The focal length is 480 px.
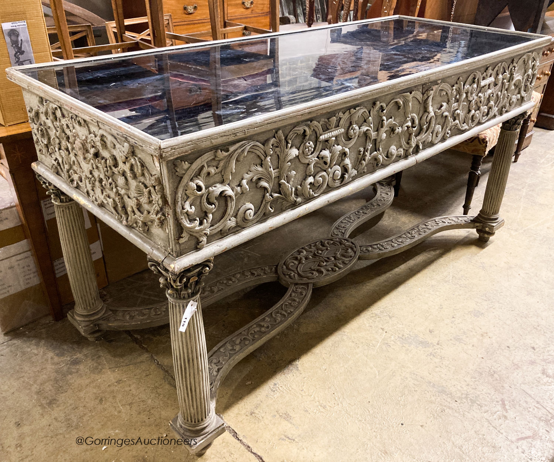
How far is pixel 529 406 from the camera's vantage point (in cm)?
183

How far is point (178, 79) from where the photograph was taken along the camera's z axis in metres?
1.67

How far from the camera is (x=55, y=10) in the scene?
82.6 inches

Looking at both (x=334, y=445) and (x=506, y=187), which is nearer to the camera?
(x=334, y=445)

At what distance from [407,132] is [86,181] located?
116 centimetres

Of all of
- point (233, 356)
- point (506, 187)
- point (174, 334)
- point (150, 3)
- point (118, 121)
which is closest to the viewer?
point (118, 121)

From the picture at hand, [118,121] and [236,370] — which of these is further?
[236,370]

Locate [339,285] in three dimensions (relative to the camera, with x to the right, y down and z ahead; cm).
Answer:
(33, 28, 251)

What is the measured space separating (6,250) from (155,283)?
71 centimetres

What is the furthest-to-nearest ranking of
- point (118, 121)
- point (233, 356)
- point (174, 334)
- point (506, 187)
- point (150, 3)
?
point (506, 187), point (150, 3), point (233, 356), point (174, 334), point (118, 121)

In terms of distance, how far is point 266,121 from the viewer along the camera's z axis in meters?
1.26

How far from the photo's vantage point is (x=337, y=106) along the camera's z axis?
145cm

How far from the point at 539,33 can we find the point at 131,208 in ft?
12.9

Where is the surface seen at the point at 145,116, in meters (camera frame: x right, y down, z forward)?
(-0.35, -0.30, 1.28)

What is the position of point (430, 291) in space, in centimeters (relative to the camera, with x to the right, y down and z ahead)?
(78, 31, 246)

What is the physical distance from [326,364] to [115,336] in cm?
93

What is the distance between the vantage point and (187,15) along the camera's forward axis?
3.99 m

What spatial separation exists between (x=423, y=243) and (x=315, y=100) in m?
1.73

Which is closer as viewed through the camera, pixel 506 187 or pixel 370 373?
pixel 370 373

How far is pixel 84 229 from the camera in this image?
188cm

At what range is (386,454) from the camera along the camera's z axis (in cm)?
163

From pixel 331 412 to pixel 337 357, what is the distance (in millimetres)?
296

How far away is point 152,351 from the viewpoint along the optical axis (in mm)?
2045
